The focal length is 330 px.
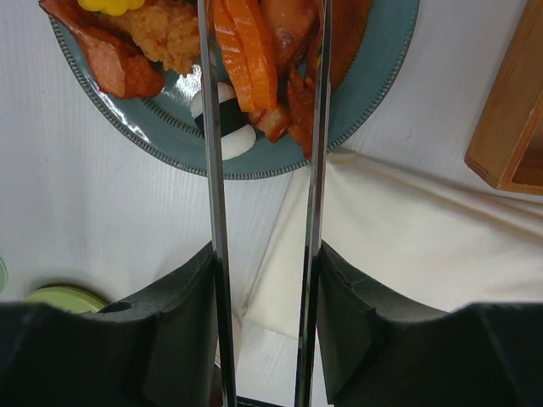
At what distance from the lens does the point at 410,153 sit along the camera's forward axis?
0.24m

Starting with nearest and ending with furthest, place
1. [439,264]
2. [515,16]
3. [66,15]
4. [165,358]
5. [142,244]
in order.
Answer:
[165,358]
[66,15]
[515,16]
[439,264]
[142,244]

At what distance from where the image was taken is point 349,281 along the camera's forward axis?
0.09m

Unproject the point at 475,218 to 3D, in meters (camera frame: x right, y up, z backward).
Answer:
(0.152, -0.010, -0.244)

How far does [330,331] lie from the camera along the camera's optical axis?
0.10m

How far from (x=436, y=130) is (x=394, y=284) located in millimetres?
132

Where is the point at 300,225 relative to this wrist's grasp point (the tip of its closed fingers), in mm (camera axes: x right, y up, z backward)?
(25, 0, -114)

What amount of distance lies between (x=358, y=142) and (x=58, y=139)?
237 mm

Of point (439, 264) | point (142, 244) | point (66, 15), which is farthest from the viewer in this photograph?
point (142, 244)

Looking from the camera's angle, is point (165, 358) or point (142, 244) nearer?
point (165, 358)

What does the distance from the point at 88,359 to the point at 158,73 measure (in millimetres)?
201

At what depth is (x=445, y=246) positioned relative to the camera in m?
0.26

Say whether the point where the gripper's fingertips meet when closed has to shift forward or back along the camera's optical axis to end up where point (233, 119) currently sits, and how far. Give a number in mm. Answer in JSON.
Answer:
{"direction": "forward", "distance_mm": 58}

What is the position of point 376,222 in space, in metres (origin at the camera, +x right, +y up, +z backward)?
(0.080, -0.014, -0.254)

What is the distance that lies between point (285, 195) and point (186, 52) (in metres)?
0.13

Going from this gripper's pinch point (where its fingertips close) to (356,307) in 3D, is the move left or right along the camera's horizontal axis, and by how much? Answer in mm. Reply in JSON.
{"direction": "right", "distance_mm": 21}

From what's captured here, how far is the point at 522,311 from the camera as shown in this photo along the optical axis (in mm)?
33

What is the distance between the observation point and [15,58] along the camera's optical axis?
237mm

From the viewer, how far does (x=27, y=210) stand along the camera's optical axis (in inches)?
11.91

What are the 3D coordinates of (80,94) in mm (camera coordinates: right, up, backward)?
(-143, 83, -246)

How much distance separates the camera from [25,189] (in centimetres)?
29.1

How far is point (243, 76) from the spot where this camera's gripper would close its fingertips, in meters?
0.10

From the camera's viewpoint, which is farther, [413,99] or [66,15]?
[413,99]

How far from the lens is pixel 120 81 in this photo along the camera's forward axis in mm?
199

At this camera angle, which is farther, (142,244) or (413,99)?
(142,244)

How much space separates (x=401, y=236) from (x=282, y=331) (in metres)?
0.15

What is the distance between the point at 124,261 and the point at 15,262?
119mm
